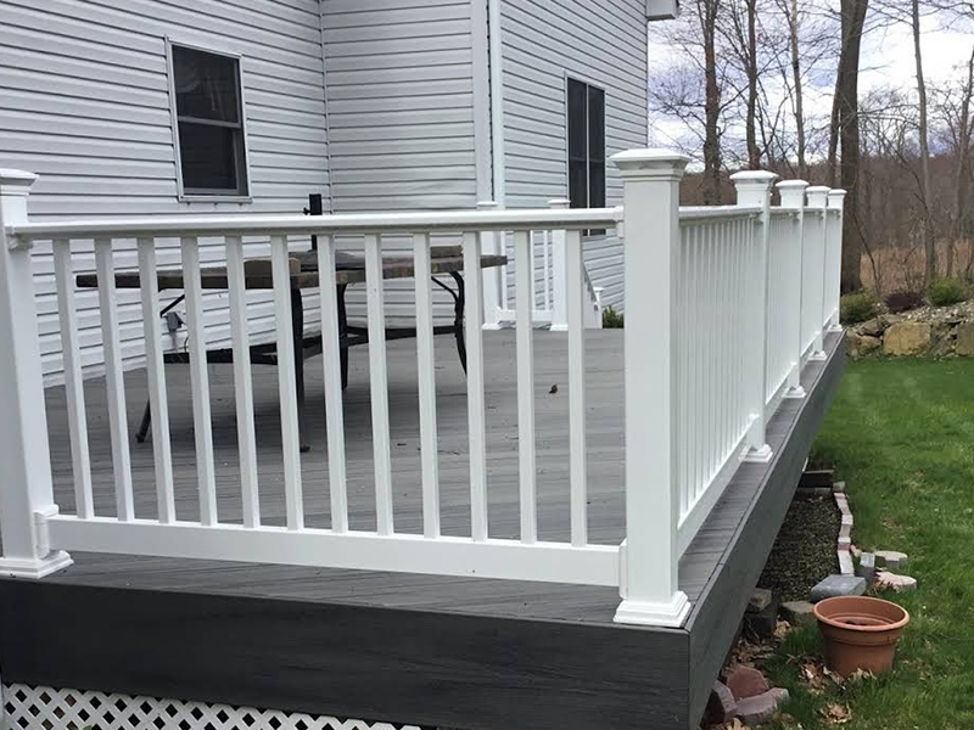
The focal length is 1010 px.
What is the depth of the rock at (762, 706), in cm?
337.3
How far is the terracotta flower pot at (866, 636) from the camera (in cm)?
364.6
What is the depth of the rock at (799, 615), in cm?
427.3
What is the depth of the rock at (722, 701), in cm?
333.2
